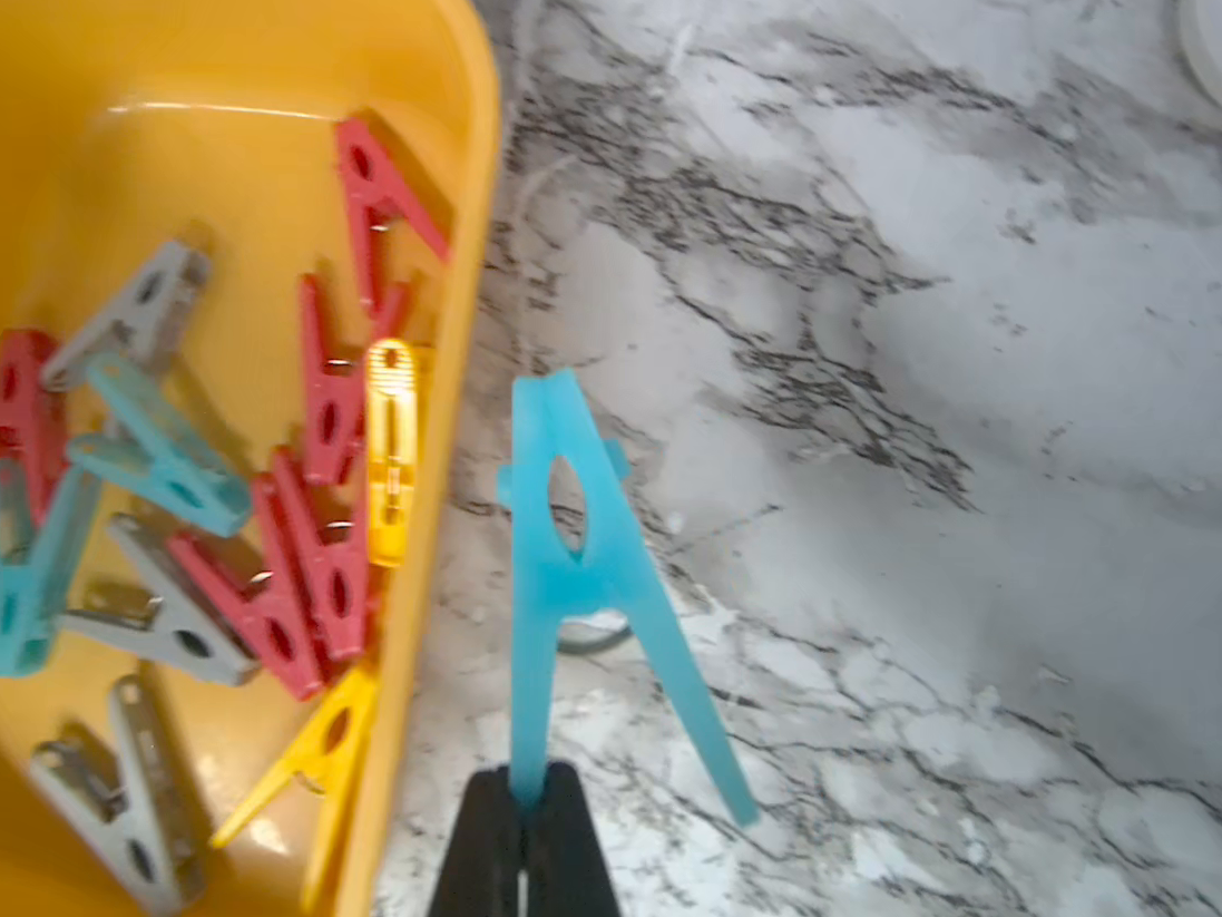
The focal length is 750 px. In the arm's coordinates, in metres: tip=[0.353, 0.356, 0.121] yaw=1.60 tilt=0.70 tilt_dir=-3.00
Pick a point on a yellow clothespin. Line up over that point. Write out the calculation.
Yellow clothespin: at (394, 399)
Going straight down, the gripper lands at: (560, 694)
Offset right in the image: about -0.041 m
Offset up in the image: about 0.069 m
Image right, in the arm's axes = (cos(yaw), sin(yaw)) = (cos(1.60), sin(1.60)) = (-0.029, 1.000)
Image up, in the arm's axes = (-sin(yaw), cos(yaw)) = (-1.000, -0.029)
Move = offset right * image right + offset up * image up = -0.041 * (-0.029, 1.000) + 0.069 * (-1.000, -0.029) = (-0.068, -0.043) m
New position = tip + move = (0.353, 0.356) + (-0.068, -0.043) = (0.285, 0.313) m
Length of the move = sqrt((-0.068)^2 + (-0.043)^2) = 0.080 m
Already lined up (within 0.02 m)? 0.080 >= 0.02, so no
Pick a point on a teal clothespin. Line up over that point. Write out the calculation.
Teal clothespin: at (164, 464)
Going straight down, the gripper lands at: (560, 694)
Offset right in the image: about -0.104 m
Offset up in the image: about 0.055 m
Image right, in the arm's axes = (cos(yaw), sin(yaw)) = (cos(1.60), sin(1.60)) = (-0.029, 1.000)
Image up, in the arm's axes = (-sin(yaw), cos(yaw)) = (-1.000, -0.029)
Move = offset right * image right + offset up * image up = -0.104 * (-0.029, 1.000) + 0.055 * (-1.000, -0.029) = (-0.052, -0.106) m
New position = tip + move = (0.353, 0.356) + (-0.052, -0.106) = (0.301, 0.250) m
Length of the move = sqrt((-0.052)^2 + (-0.106)^2) = 0.118 m
Already lined up (within 0.02 m)? 0.118 >= 0.02, so no
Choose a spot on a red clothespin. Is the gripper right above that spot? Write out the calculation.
Red clothespin: at (22, 413)
Going straight down, the gripper lands at: (560, 694)
Offset right in the image: about -0.151 m
Offset up in the image: about 0.068 m
Image right, in the arm's axes = (cos(yaw), sin(yaw)) = (cos(1.60), sin(1.60)) = (-0.029, 1.000)
Image up, in the arm's axes = (-sin(yaw), cos(yaw)) = (-1.000, -0.029)
Move = offset right * image right + offset up * image up = -0.151 * (-0.029, 1.000) + 0.068 * (-1.000, -0.029) = (-0.064, -0.153) m
New position = tip + move = (0.353, 0.356) + (-0.064, -0.153) = (0.289, 0.203) m
Length of the move = sqrt((-0.064)^2 + (-0.153)^2) = 0.166 m
Lined up (within 0.02 m)? 0.166 >= 0.02, so no
